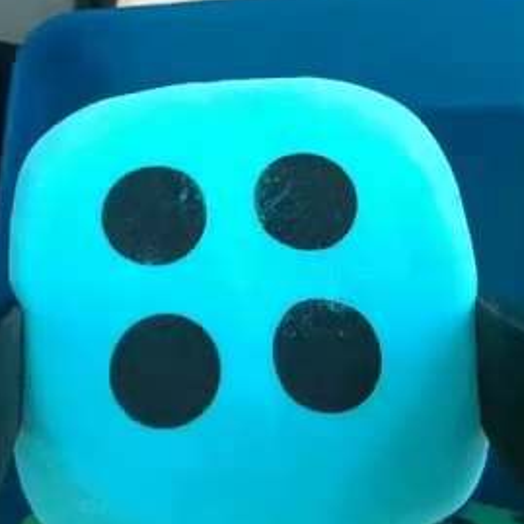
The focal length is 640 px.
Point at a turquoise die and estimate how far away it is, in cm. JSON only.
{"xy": [244, 262], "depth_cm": 10.2}
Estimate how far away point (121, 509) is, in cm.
9.7
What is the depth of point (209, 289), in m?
0.101
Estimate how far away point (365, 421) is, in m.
0.097
